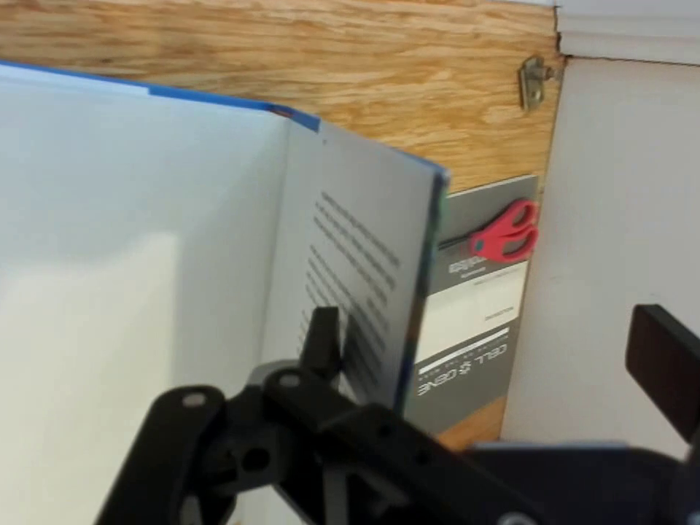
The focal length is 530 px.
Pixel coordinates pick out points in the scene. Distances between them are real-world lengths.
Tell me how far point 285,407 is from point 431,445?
3.3cm

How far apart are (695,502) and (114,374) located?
22.1 centimetres

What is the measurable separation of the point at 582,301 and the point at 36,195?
38.3 cm

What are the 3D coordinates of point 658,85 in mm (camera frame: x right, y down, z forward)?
(206, -118, 345)

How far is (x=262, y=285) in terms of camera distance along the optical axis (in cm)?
26.5

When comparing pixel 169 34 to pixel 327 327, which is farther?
pixel 169 34

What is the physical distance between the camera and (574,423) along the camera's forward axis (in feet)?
1.496

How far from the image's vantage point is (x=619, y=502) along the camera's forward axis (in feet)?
0.264

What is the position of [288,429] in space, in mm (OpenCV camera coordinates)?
(-12, 34, 110)

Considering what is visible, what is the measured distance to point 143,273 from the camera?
229mm

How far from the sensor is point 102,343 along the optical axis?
22.8 cm

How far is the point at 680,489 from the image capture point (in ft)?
0.238

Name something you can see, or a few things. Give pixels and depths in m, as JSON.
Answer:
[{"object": "pages", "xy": [60, 233], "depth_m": 0.207}]

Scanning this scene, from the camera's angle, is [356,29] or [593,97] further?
[593,97]

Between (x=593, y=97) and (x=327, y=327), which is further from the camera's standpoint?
(x=593, y=97)

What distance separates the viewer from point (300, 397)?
0.110 metres

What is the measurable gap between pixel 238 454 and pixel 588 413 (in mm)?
409

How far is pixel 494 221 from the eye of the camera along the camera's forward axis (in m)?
0.401
